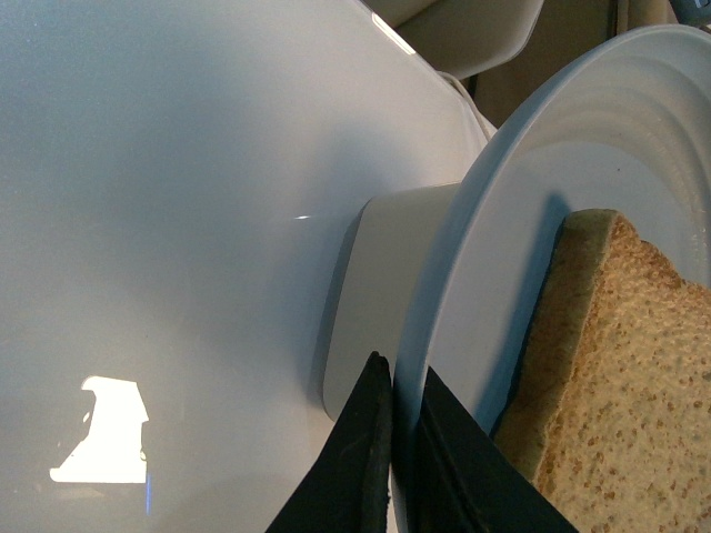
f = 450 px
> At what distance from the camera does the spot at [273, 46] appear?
About 16.6 in
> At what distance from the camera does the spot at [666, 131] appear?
About 6.0 in
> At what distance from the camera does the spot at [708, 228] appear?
About 7.0 in
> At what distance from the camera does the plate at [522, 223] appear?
About 5.0 in
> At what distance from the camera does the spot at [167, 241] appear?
About 13.7 in
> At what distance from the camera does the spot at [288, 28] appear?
About 17.0 in
